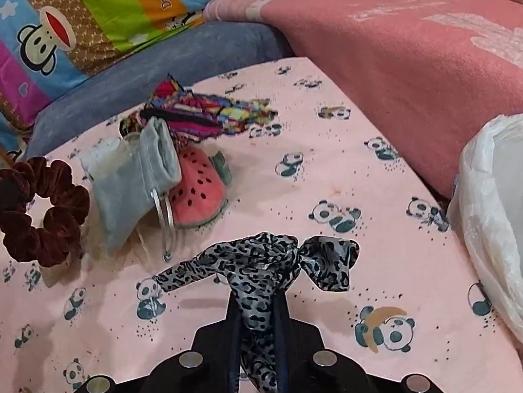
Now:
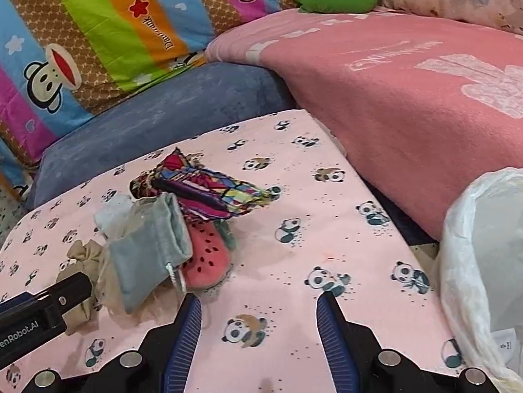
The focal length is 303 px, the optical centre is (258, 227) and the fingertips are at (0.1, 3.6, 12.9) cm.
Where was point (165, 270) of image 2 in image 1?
[149, 198]
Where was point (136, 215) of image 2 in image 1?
[124, 152]
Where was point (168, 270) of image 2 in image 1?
[153, 198]
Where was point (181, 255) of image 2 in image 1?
[167, 178]
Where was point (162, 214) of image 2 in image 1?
[149, 139]
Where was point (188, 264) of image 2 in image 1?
[177, 197]
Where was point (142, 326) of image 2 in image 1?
[126, 271]
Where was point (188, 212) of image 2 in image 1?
[179, 136]
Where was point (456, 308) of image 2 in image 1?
[482, 248]
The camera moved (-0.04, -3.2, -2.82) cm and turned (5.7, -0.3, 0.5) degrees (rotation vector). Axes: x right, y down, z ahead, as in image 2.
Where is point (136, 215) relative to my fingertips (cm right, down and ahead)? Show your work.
In image 1: (124, 152)
Lens distortion: too large to triangulate
Depth by eye ≈ 29.7 cm
Right of the camera ≈ -12.7 cm
Down from the camera ≈ -1.2 cm
Offset = (right, down, depth) − fingertips = (-12.7, -1.2, 29.7) − (0.1, 3.6, 12.9) = (-12.8, -4.8, 16.8) cm
Between the fingers? no
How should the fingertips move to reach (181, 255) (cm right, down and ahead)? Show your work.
In image 1: (167, 178)
Lens distortion: small
Corrected for the turn = (167, 178) rotated by (-5.7, 0.3, -0.5) degrees = (169, 209)
Shift in y = 209 − 255 = -46 px
Pixels from centre = 209 − 227 = -18 px
Depth = (focal length × move down − pixels from centre × move ahead) / shift = (303 × (-3.2) − (-18) × (-2.82)) / (-46) = (-969.6 − 50.76) / (-46) = -1020.36 / (-46) = 22.2 cm
Right of the camera ≈ -5.8 cm
Down from the camera ≈ 2.1 cm
Offset = (right, down, depth) − fingertips = (-5.8, 2.1, 22.2) − (0.1, 3.6, 12.9) = (-5.9, -1.5, 9.3) cm
Between the fingers? no
